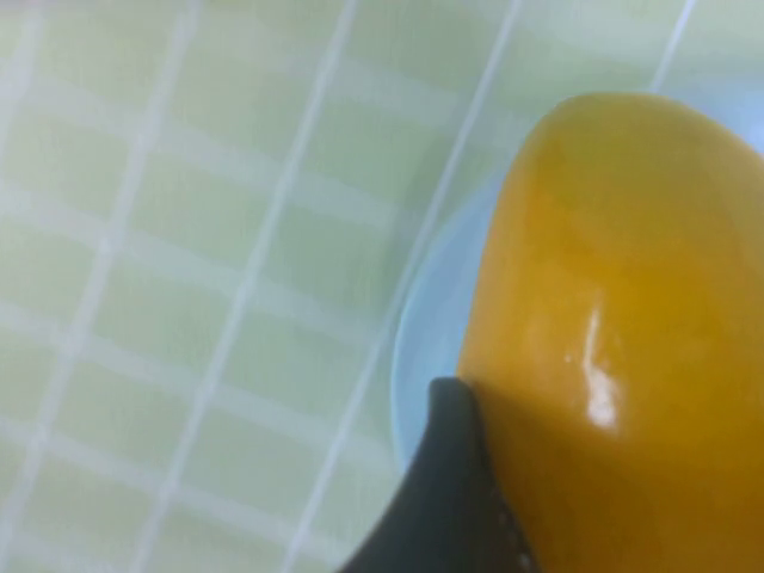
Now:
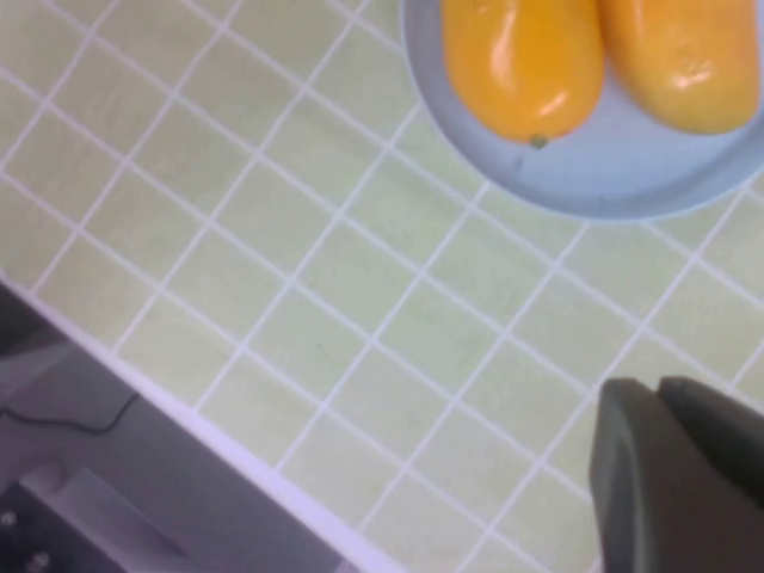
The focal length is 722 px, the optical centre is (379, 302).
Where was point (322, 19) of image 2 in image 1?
[309, 434]
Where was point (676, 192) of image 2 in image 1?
out of view
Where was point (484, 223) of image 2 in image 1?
out of view
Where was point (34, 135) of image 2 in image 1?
out of view
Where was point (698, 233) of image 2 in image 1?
out of view
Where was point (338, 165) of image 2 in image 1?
out of view
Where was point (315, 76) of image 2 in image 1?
[320, 506]
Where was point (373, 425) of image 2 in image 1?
out of view
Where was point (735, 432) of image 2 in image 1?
on the gripper
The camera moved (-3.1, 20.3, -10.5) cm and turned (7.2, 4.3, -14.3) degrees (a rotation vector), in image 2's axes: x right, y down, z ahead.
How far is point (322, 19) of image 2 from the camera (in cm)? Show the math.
Same point in image 1: (309, 434)
Lens distortion: small
With the camera's turn undone = (309, 434) rotated by (-7.2, -4.3, 14.3) degrees = (208, 502)
Shift in y = 502 - 19 = 483 px
Pixels from centre = 502 - 302 = 200 px
Depth = (focal length * move down - pixels from centre * move ahead) / shift = (722 * 20.3 - 200 * (-10.5)) / 483 = (14656.6 - (-2100)) / 483 = 16756.6 / 483 = 34.7 cm
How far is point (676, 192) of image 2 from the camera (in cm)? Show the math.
Same point in image 1: out of view, so can't triangulate
Depth by eye ≈ 33.8 cm
